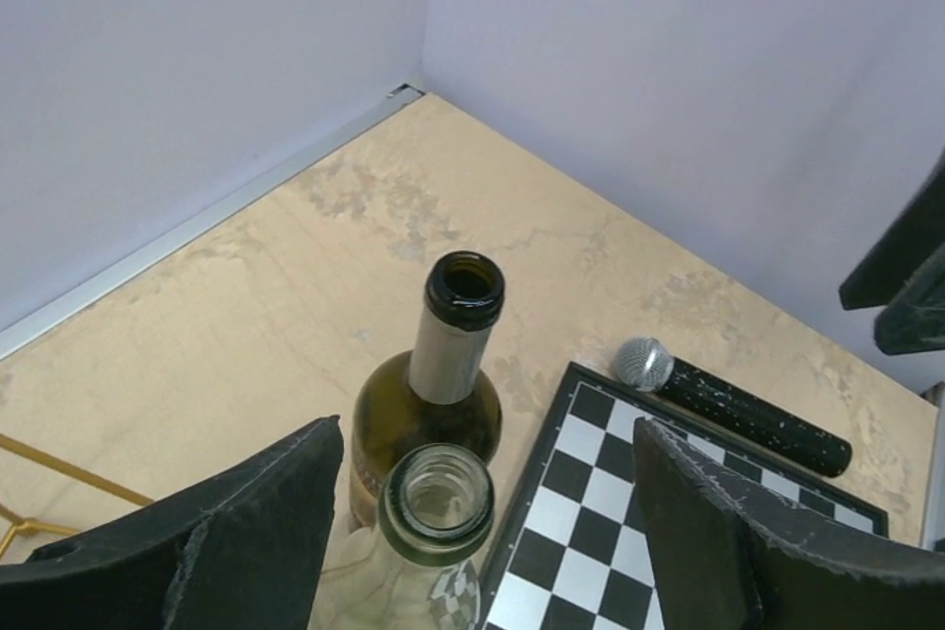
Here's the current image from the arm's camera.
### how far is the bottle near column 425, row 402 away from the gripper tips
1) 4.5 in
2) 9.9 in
1

